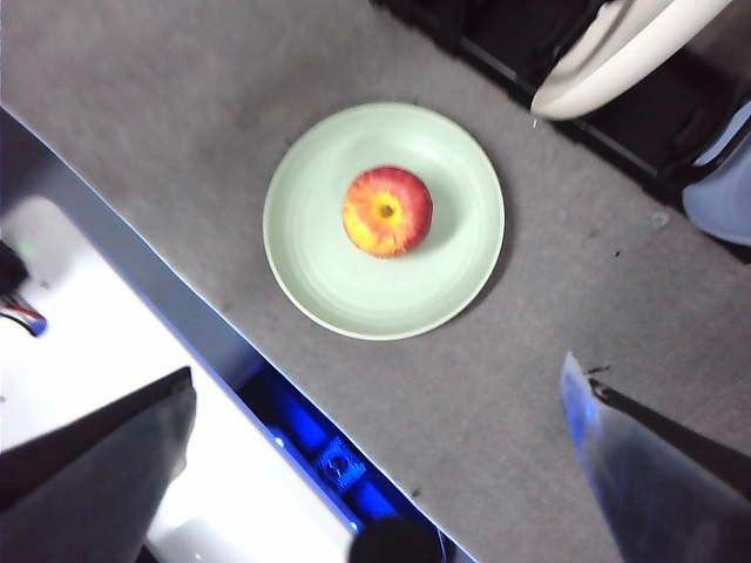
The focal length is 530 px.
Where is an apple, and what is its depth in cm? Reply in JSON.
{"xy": [387, 211], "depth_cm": 39.2}
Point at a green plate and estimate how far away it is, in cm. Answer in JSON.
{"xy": [369, 298], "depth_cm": 43.8}
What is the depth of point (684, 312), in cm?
41.6
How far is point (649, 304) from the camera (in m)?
0.420
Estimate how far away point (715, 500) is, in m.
0.082
